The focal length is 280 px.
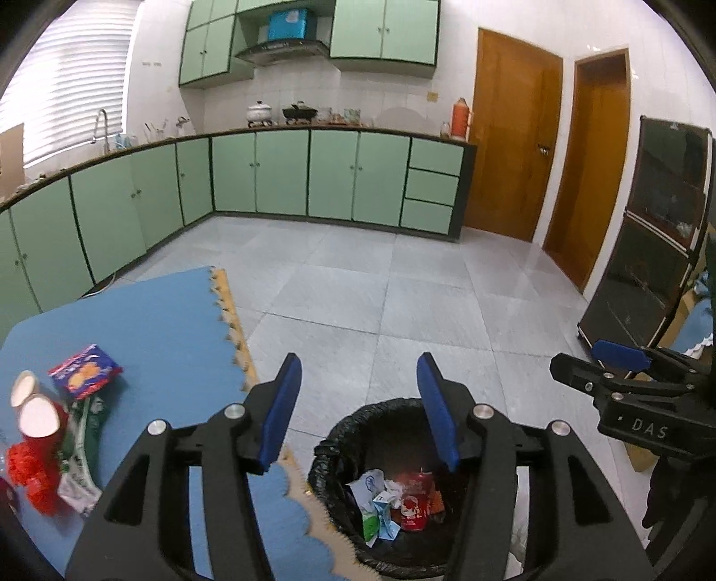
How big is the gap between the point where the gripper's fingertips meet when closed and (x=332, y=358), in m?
0.848

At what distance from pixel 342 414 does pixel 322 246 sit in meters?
1.213

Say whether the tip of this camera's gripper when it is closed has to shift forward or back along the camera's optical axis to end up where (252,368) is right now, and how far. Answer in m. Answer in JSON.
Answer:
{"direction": "forward", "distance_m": 0.134}

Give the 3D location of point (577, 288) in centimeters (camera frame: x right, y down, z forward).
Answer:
(166.4, -4.0, 162.5)

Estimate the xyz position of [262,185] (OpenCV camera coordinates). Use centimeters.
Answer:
(-79.5, -87.1, 199.7)

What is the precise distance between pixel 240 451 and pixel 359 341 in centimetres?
98.3

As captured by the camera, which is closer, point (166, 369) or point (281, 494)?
point (281, 494)

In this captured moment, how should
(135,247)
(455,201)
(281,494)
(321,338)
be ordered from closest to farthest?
(281,494) → (321,338) → (135,247) → (455,201)

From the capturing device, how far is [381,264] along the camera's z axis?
1.588 m

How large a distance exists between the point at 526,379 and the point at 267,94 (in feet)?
9.611

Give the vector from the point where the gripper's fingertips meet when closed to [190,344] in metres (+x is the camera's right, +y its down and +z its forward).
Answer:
(-0.191, 0.023, 0.133)

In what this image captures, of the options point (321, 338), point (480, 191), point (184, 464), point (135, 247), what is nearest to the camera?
point (184, 464)

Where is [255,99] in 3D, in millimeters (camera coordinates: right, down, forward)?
(-1021, -1888, 2042)

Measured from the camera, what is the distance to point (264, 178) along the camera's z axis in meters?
1.958

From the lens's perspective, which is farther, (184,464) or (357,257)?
(357,257)

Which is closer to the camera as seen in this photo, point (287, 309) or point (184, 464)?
point (184, 464)

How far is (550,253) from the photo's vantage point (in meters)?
2.157

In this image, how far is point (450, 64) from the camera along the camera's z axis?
1661 millimetres

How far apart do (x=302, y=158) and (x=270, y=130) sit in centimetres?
36.0

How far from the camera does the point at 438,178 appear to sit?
5.794 feet

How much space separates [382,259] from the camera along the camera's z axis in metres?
1.652

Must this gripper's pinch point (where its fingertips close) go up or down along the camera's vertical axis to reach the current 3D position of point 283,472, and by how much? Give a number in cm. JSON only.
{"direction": "down", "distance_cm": 10.0}

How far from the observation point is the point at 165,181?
1.476 m

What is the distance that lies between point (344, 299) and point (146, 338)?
101.8cm

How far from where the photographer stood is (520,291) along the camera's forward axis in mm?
1492

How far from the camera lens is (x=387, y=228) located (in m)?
2.039

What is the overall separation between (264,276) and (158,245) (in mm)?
1097
